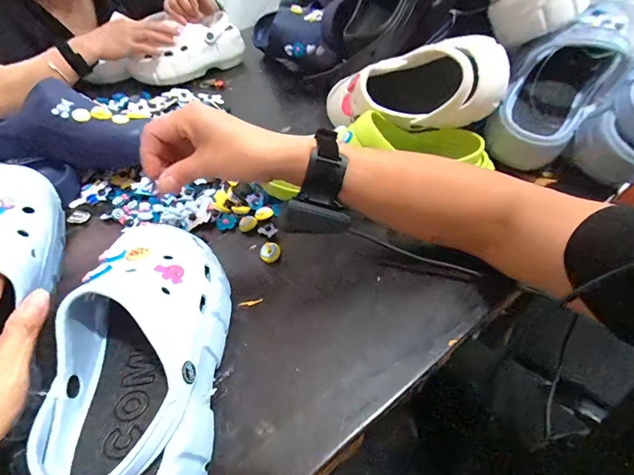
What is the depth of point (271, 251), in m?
0.403
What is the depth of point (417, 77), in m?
0.407
